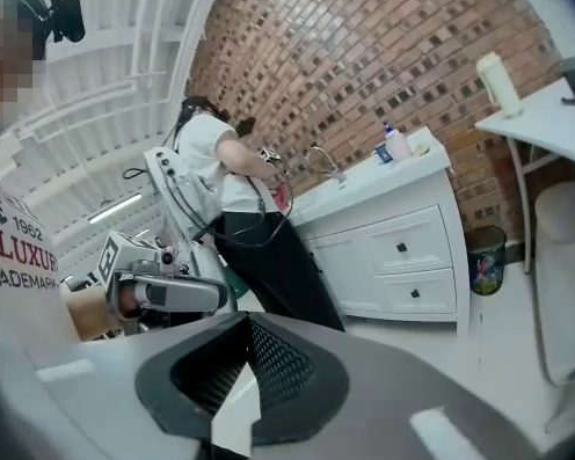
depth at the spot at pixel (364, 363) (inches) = 2.1
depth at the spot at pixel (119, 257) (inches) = 5.3
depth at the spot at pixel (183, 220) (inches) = 19.3
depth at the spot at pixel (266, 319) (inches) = 3.7
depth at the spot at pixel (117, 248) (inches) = 5.4
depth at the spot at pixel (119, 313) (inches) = 4.8
